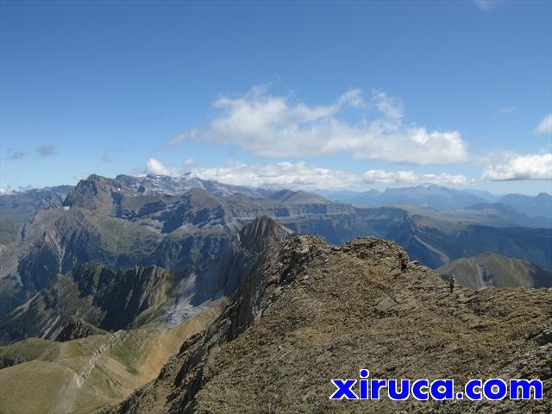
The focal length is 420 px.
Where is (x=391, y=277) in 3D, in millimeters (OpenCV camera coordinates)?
(10967, 6695, 40156)

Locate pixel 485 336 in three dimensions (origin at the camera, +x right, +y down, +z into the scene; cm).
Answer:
(1263, 784, 2545)

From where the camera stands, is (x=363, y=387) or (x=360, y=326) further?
(x=360, y=326)

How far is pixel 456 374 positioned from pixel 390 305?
12.7 meters

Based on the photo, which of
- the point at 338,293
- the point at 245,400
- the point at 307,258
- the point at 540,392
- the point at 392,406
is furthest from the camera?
the point at 307,258

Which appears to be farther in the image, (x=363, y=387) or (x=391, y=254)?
(x=391, y=254)

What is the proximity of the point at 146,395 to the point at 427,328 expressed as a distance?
35.3 meters

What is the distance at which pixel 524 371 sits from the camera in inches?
780

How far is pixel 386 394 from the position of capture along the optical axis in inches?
973

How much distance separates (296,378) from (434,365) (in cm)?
1026

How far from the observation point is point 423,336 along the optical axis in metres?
28.7

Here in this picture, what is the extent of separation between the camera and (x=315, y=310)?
128 feet

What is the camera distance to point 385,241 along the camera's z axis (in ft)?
156

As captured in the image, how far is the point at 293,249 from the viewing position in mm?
52656

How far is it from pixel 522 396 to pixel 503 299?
12176 millimetres

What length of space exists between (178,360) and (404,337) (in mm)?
35618

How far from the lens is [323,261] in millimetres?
46938

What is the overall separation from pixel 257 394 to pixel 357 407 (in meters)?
8.94

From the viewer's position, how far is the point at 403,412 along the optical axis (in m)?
22.5

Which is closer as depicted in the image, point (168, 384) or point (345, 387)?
point (345, 387)

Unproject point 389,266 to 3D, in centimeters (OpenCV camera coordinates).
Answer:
(1147, 606, 4266)

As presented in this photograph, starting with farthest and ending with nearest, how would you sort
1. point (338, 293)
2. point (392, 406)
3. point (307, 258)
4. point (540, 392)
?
1. point (307, 258)
2. point (338, 293)
3. point (392, 406)
4. point (540, 392)

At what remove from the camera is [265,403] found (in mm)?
29625
